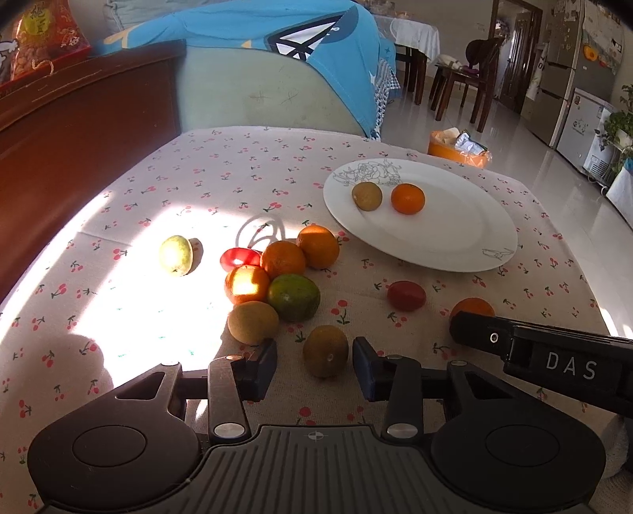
1. From the camera, how far is the point at 214,68? Round it. Reply in plain English.
The z-distance from the camera to the point at 214,68 is 0.36 meters.
2. Estimate how far from the lens the point at 424,99 is. Round it. Reply in plain English.
The z-distance from the camera to the point at 424,99 is 2.29 meters.
3. Would you say the point at 371,91 is behind the point at 126,392, depth-wise, from the camera's view?
yep
4. How far is it from the point at 214,68 over to the point at 291,379? Round it. Reply in plain English.
In the real scene, the point at 214,68 and the point at 291,379 are separated by 0.46 meters, point to point.
5. What's the difference between how far the point at 427,42 is and how far the point at 291,379 is from the camera? Round it. Reply in plain English.
Taking the point at 291,379 as the reference, the point at 427,42 is farther away by 1.54 meters.
6. Report the depth value at the point at 404,238. Round it. Reply in plain English.
The point at 404,238 has a depth from the camera of 0.25 meters.
